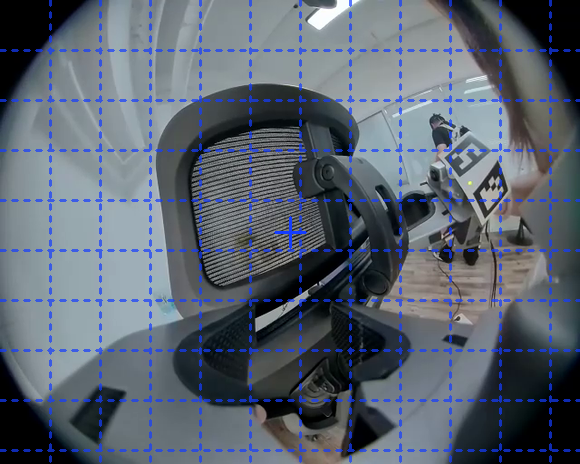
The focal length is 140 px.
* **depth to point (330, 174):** 10 centimeters.
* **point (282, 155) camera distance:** 10 centimeters.
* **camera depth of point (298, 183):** 11 centimeters.
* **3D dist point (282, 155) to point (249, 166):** 3 centimeters.
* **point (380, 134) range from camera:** 183 centimeters.
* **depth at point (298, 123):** 10 centimeters.
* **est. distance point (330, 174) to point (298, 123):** 6 centimeters.
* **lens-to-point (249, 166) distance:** 10 centimeters.
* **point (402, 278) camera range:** 131 centimeters.
